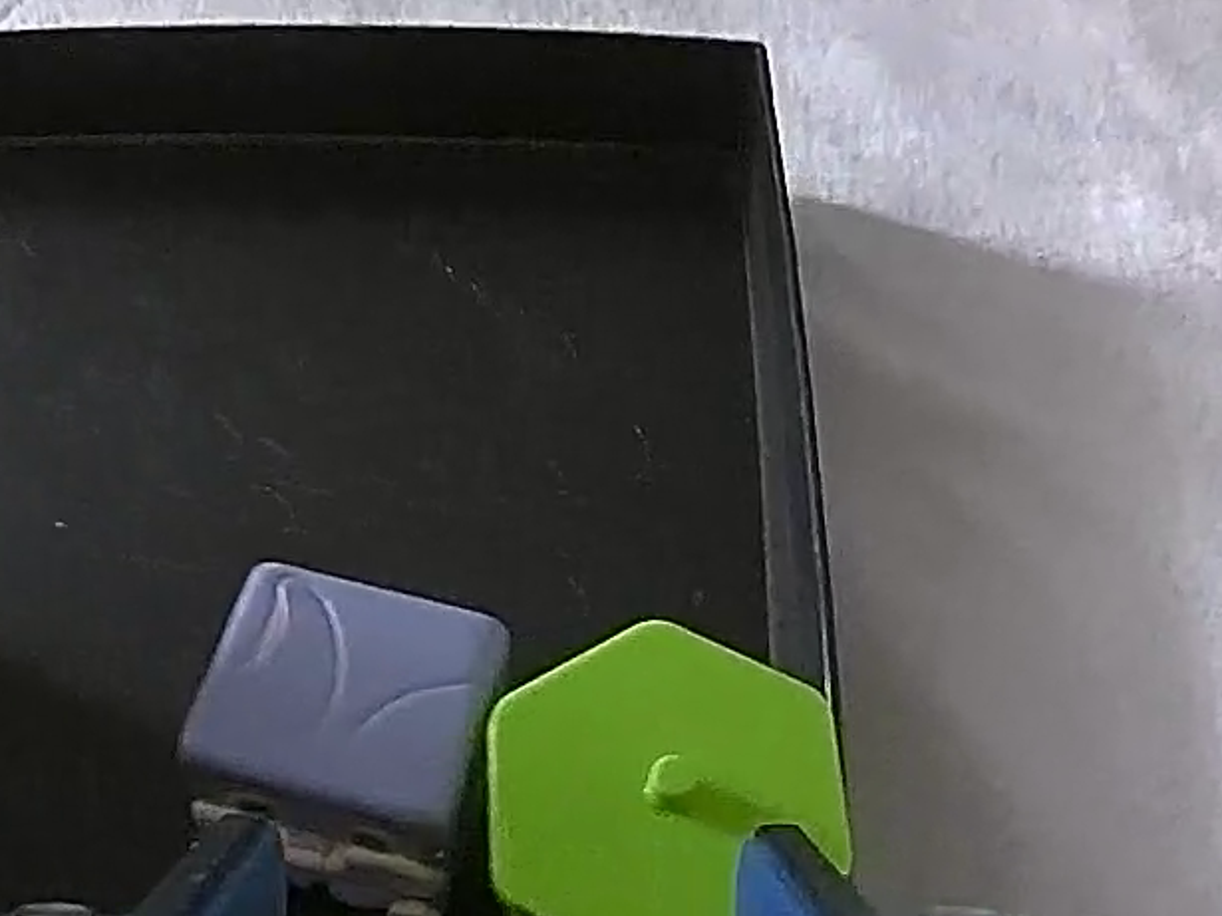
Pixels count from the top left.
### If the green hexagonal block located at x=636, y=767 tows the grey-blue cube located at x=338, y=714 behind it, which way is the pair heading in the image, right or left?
Right.

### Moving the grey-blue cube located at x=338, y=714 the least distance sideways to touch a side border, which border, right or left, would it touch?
Left.

